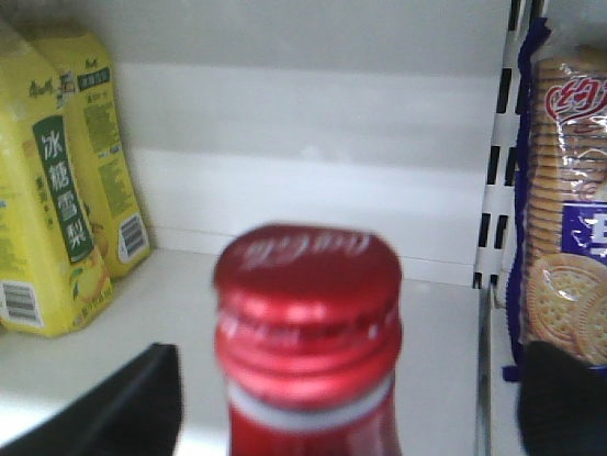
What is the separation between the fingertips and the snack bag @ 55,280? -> 284 millimeters
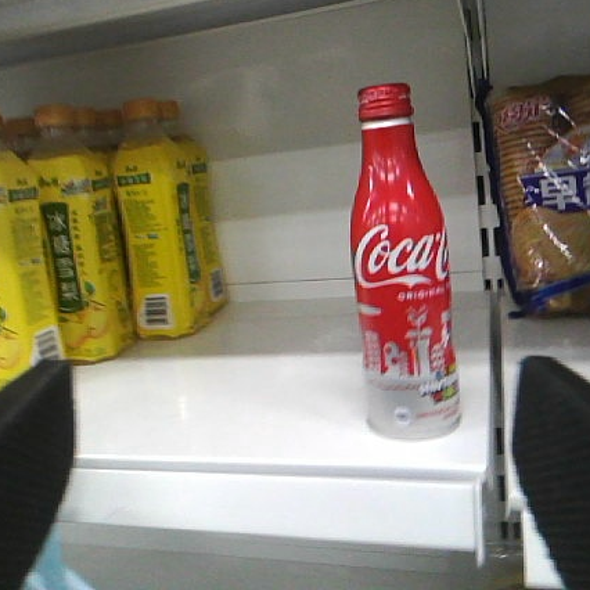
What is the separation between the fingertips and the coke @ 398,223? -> 238 millimeters
